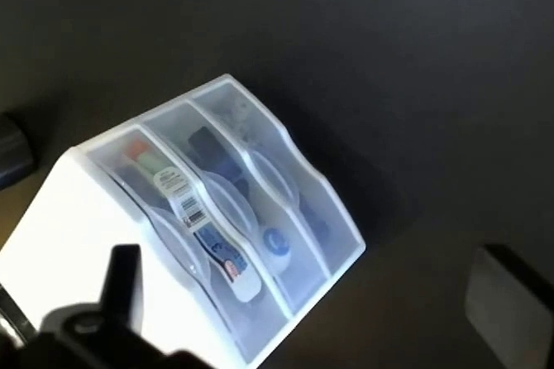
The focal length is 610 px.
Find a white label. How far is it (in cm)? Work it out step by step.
Location: (173, 184)
Edges: (163, 169), (200, 227)
Span in pixels = √((200 − 163)² + (227 − 169)²) = 69 px
Real span ≈ 4.5 cm
Depth = focal length × real span / span in pixels = 610 × 4.5 / 69 = 39.8 cm
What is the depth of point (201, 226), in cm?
39.5
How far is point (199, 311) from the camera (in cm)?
36.6
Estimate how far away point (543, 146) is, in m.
0.348
